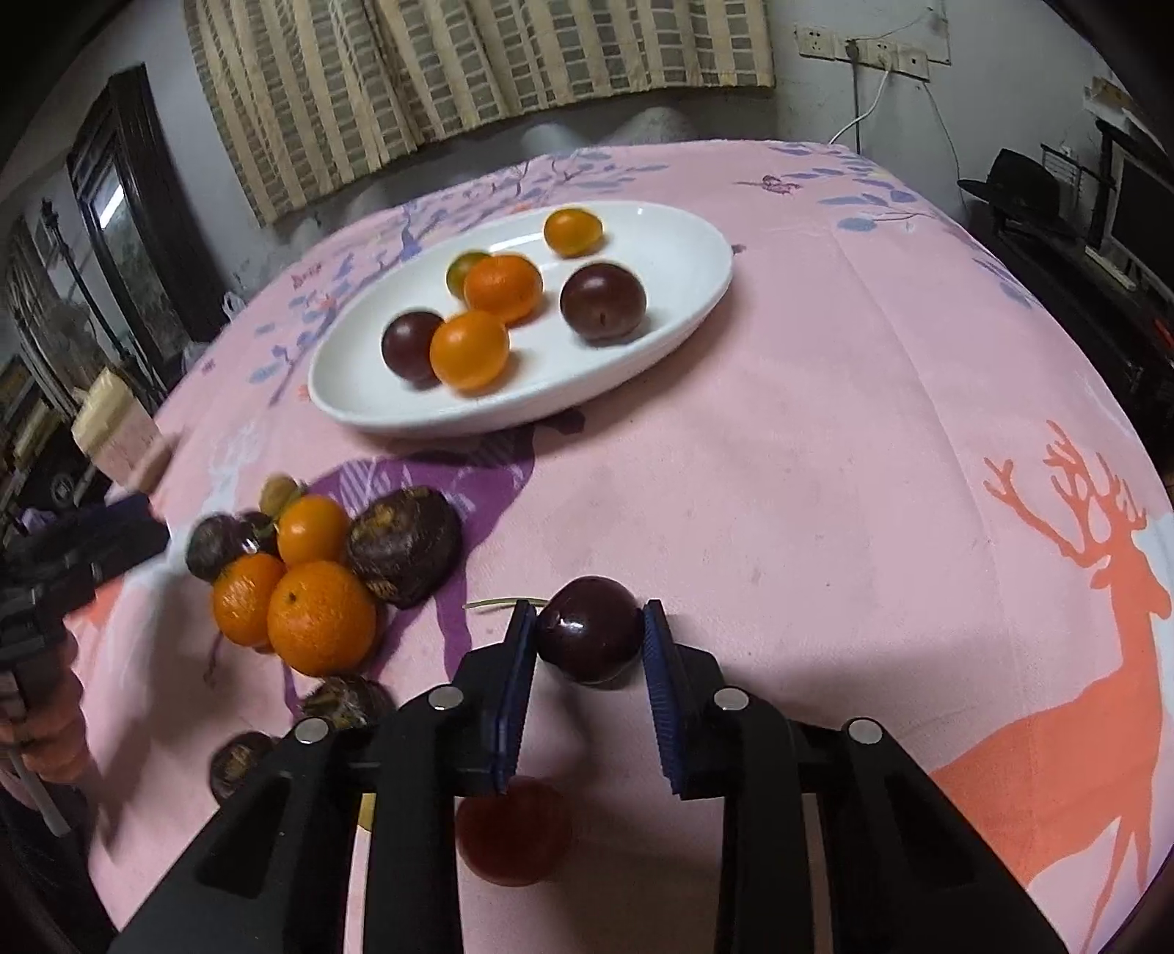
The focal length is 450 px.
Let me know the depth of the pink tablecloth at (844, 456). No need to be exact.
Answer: around 15 cm
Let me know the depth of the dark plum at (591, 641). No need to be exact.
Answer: around 11 cm
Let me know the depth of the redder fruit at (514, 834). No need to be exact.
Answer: around 8 cm
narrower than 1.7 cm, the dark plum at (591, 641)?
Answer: nope
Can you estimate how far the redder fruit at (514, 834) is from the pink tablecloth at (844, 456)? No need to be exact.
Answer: around 16 cm
